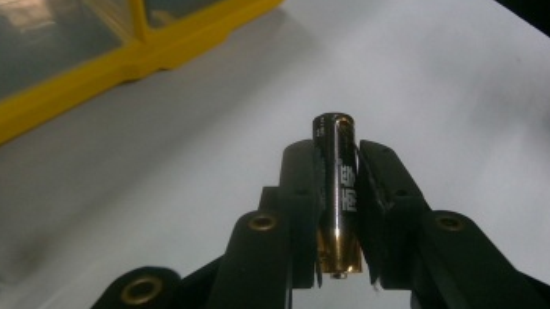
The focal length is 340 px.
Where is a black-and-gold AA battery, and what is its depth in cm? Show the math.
Pixel: (338, 248)
Edges: (332, 113), (340, 276)
Size in the image = sqrt((340 - 332)**2 + (276 - 113)**2) = 163 px
Real size ~ 4.3 cm
Distance from the camera = focal length * real size / size in the image = 340 * 4.3 / 163 = 9.0 cm
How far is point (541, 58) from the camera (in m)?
0.383
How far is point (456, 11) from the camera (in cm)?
38.5
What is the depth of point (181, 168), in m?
0.207
